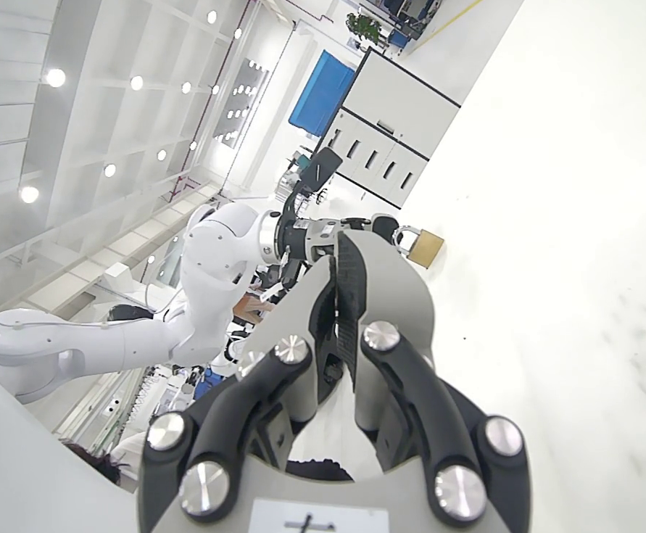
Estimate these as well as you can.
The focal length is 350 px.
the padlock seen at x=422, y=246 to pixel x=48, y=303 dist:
543cm
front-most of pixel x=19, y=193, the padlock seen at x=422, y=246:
The padlock seen at x=422, y=246
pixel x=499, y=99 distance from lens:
46cm
